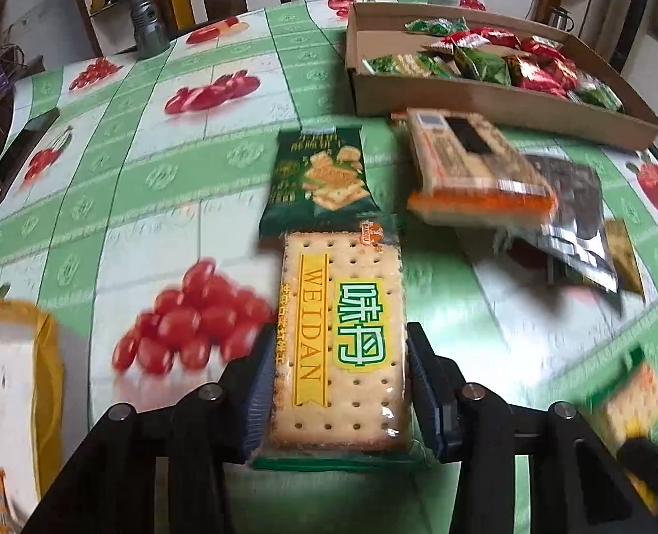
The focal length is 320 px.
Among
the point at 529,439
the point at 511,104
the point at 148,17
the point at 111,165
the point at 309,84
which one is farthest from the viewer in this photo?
the point at 148,17

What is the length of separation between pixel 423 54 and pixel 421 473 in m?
0.328

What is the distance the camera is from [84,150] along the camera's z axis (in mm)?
214

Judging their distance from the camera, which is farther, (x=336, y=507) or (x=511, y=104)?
(x=511, y=104)

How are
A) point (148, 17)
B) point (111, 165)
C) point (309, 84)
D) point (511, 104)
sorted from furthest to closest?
point (148, 17) > point (309, 84) > point (111, 165) > point (511, 104)

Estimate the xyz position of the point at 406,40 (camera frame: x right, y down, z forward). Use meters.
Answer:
(0.083, -0.245, 0.277)

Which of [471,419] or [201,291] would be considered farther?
[201,291]

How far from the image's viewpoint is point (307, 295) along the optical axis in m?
0.117

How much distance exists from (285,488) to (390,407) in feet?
0.174

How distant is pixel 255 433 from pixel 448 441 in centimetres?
5.0

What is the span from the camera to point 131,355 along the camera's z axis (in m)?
0.125

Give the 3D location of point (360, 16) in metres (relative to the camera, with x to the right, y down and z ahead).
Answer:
(0.033, -0.285, 0.284)

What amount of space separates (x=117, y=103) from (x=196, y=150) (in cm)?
17.5

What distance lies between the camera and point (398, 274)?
4.75 inches

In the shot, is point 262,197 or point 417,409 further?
point 262,197

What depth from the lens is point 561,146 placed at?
0.626ft

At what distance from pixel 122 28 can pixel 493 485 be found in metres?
1.591

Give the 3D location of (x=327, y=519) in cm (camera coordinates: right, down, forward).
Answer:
(-0.2, 9.5, 9.3)

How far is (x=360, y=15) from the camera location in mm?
282

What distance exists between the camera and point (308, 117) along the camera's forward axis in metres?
0.207

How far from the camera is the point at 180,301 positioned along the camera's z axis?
0.140m

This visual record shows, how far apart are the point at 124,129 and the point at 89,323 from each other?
0.182 metres

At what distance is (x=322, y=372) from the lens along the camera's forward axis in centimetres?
10.3
